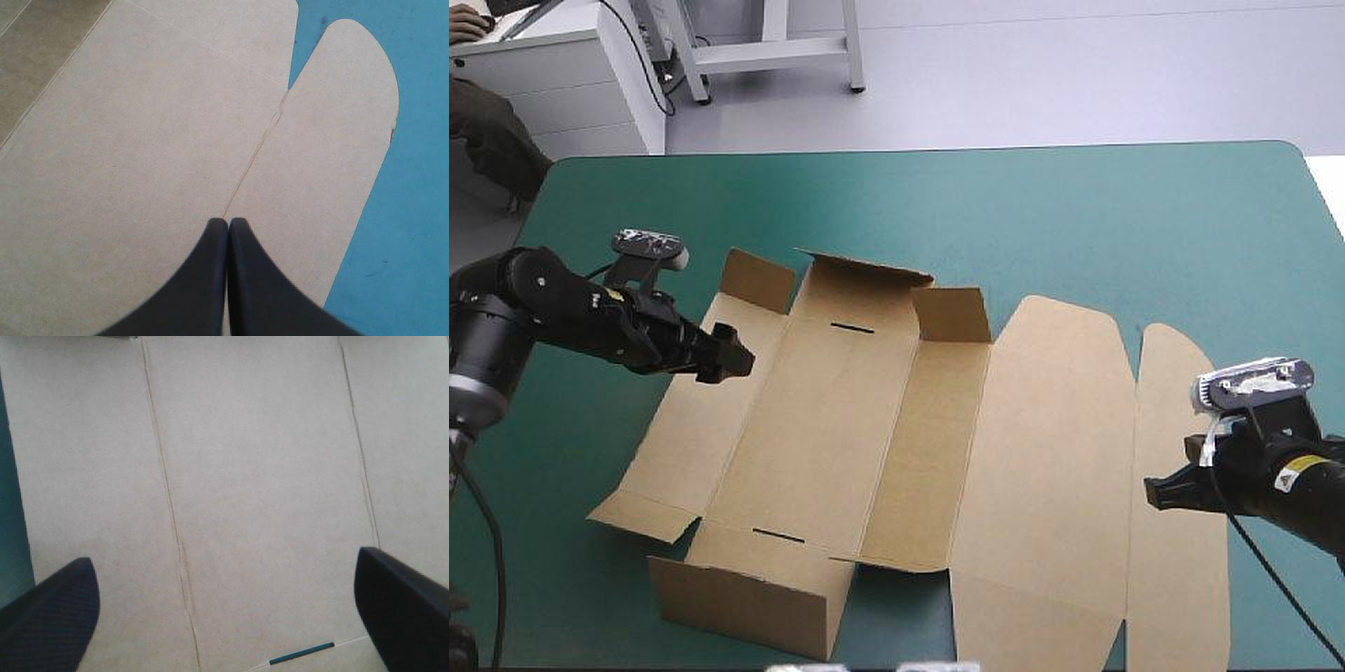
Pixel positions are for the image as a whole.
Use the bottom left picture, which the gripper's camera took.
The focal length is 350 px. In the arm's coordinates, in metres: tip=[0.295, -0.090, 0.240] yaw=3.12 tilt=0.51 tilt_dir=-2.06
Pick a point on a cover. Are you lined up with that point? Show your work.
Cover: at (10, 511)
Going straight down, the gripper lands at: (173, 543)
Gap right in the image ≈ -0.119 m
Gap up in the image ≈ 0.029 m
Image right, in the arm's axes = (cos(yaw), sin(yaw)) = (cos(3.12), sin(3.12)) = (-1.000, 0.022)
Image up, in the arm's axes = (-sin(yaw), cos(yaw)) = (-0.022, -1.000)
Move = gap right × image right + gap up × image up = -0.119 × (-1.000, 0.022) + 0.029 × (-0.022, -1.000) = (0.118, -0.032) m
Target = tip + move = (0.295, -0.090) + (0.118, -0.032) = (0.413, -0.122) m
Length of the move = √(0.118² + (-0.032)²) = 0.122 m
Lined up (within 0.02 m)? 0.122 ≥ 0.02, so no
